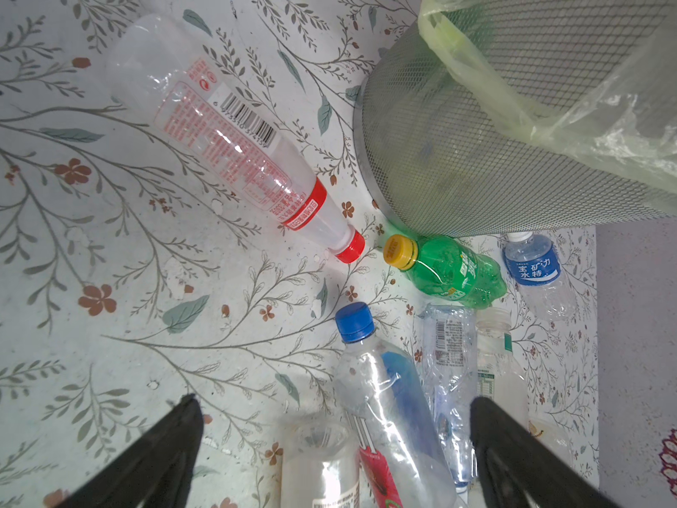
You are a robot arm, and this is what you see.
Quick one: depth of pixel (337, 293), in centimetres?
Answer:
Approximately 27.0 centimetres.
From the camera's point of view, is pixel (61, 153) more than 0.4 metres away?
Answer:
No.
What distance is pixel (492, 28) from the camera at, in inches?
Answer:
Approximately 6.3 inches.
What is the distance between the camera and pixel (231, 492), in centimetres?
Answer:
Approximately 20.8 centimetres.
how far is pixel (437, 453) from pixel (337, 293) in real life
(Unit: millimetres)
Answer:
Approximately 150 millimetres.
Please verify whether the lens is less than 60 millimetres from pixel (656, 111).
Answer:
No.
